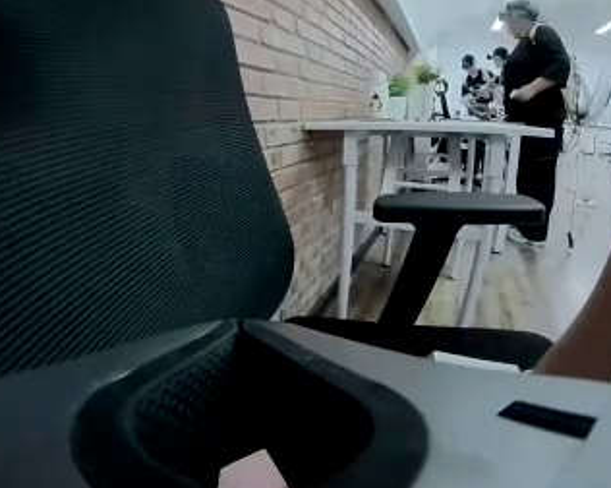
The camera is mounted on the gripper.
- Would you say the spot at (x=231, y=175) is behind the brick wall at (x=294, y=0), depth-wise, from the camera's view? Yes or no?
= no
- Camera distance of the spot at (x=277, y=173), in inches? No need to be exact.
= 30
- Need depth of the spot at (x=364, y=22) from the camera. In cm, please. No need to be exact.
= 135
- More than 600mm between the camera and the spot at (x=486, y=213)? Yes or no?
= no
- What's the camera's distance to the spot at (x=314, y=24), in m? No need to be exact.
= 0.82
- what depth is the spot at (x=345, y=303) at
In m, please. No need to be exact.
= 1.01
